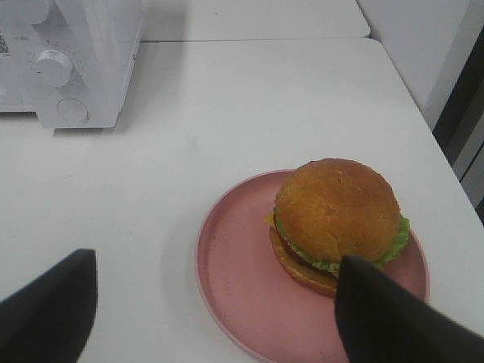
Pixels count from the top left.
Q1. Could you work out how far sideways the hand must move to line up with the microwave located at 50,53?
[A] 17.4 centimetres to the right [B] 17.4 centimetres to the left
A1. [B]

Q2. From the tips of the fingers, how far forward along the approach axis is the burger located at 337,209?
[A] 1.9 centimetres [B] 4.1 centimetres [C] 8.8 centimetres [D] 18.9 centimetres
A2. [D]

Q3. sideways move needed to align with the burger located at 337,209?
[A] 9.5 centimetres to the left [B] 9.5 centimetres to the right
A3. [B]

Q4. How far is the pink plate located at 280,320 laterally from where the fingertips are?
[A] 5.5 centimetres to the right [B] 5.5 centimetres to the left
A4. [A]

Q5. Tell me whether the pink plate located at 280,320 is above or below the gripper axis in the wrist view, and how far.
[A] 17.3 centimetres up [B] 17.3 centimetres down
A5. [B]

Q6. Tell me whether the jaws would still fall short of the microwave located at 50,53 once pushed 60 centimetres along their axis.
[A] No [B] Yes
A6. [A]

